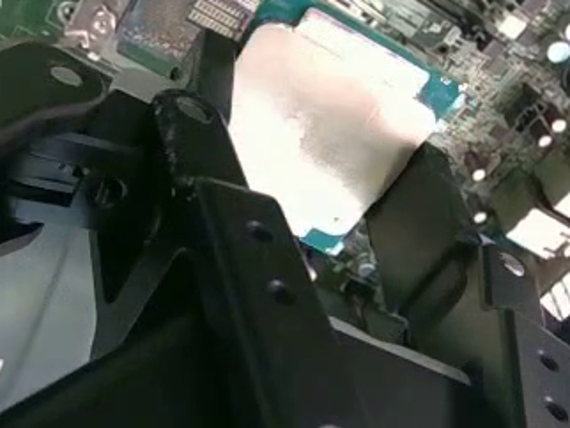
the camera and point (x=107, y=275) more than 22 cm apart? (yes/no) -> No.
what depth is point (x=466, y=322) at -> About 11.0 cm.
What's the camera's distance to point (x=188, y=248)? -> About 8.6 cm.
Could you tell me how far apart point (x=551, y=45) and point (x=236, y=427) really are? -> About 22.7 cm.
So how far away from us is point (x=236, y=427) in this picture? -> About 6.8 cm.
